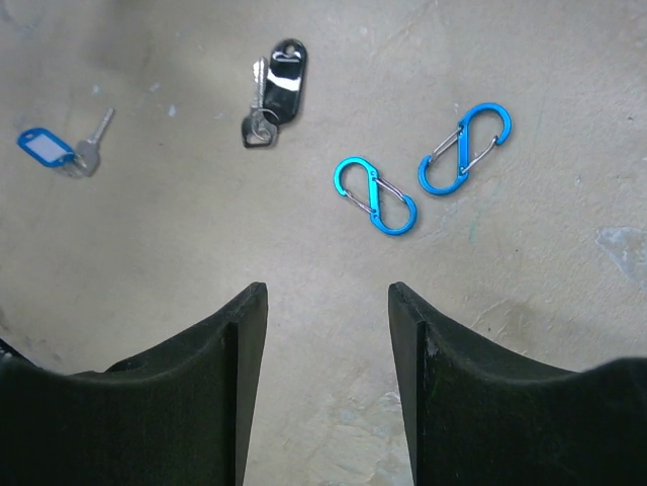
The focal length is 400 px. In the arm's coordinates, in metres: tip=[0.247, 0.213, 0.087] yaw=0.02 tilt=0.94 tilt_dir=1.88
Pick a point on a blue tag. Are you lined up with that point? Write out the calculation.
Blue tag: at (38, 142)
Going straight down, the gripper lands at: (377, 276)
Error right in the picture ≈ -0.254 m
Error up in the picture ≈ 0.096 m
Picture right, in the arm's axes = (cos(yaw), sin(yaw)) = (cos(0.02), sin(0.02)) = (1.000, 0.020)
Picture up, in the arm's axes = (-sin(yaw), cos(yaw)) = (-0.020, 1.000)
Move = error right × picture right + error up × picture up = -0.254 × (1.000, 0.020) + 0.096 × (-0.020, 1.000) = (-0.256, 0.091) m
Target = tip + move = (0.247, 0.213) + (-0.256, 0.091) = (-0.009, 0.304) m
Length of the move = √((-0.256)² + 0.091²) = 0.272 m
Lined up (within 0.02 m)? 0.272 ≥ 0.02, so no
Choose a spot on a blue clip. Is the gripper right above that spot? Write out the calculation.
Blue clip: at (461, 136)
Going straight down, the gripper lands at: (377, 276)
Error right in the picture ≈ 0.044 m
Error up in the picture ≈ 0.069 m
Picture right, in the arm's axes = (cos(yaw), sin(yaw)) = (cos(0.02), sin(0.02)) = (1.000, 0.020)
Picture up, in the arm's axes = (-sin(yaw), cos(yaw)) = (-0.020, 1.000)
Move = error right × picture right + error up × picture up = 0.044 × (1.000, 0.020) + 0.069 × (-0.020, 1.000) = (0.043, 0.070) m
Target = tip + move = (0.247, 0.213) + (0.043, 0.070) = (0.290, 0.283) m
Length of the move = √(0.043² + 0.070²) = 0.082 m
Lined up (within 0.02 m)? 0.082 ≥ 0.02, so no
